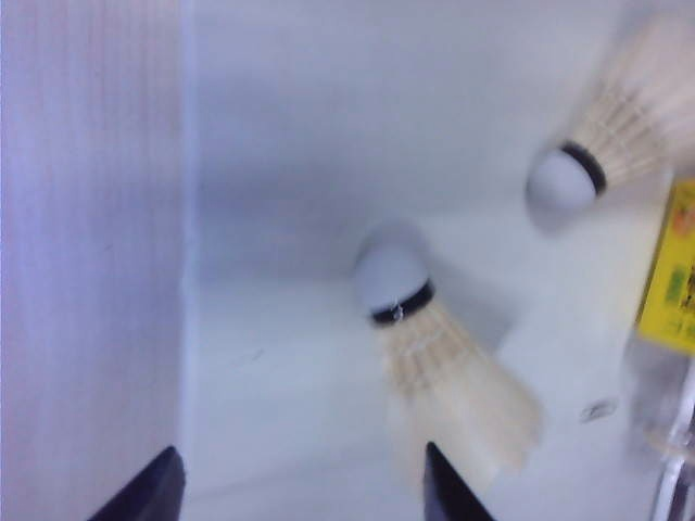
> To drag the shuttlecock at pixel column 635, row 127 toward the centre of the photo, which way should it be pulled, right or left?
left
> Which side should I shove the shuttlecock at pixel column 635, row 127 from, right or left, so it slides out of the frame across the closer side edge?
left
> Should a centred tool travel towards or away from the left side of the frame to grab the yellow label at pixel column 667, row 315?
away from
